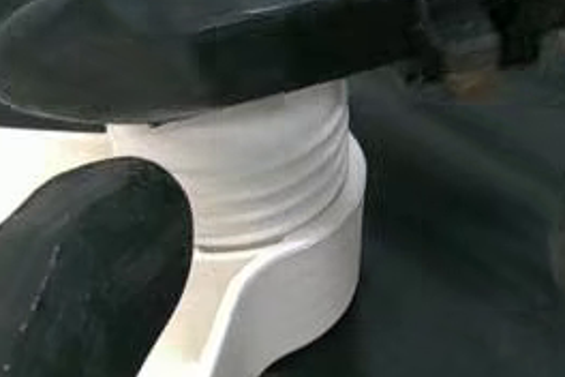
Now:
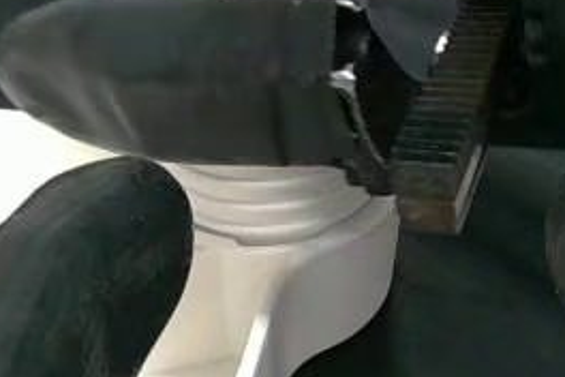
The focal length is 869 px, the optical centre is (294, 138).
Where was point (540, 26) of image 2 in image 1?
moved
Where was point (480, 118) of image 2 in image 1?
moved
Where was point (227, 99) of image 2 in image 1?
moved
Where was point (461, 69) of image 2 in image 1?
moved
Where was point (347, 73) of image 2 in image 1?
moved
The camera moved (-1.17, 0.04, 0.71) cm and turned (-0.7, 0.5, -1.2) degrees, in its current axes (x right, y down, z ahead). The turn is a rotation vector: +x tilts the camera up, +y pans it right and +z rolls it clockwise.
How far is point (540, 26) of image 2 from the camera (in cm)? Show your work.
Match in image 1: it moved, so can't triangulate
Depth ≈ 12.2 cm
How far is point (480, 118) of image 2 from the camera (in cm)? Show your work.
Match in image 1: it moved, so can't triangulate
Depth ≈ 11.4 cm
